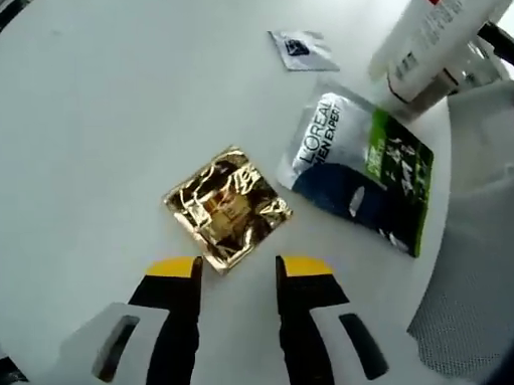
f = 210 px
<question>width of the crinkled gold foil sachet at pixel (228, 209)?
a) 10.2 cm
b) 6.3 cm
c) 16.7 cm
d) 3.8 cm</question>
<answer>b</answer>
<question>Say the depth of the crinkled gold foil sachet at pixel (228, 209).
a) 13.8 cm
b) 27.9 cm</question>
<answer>a</answer>
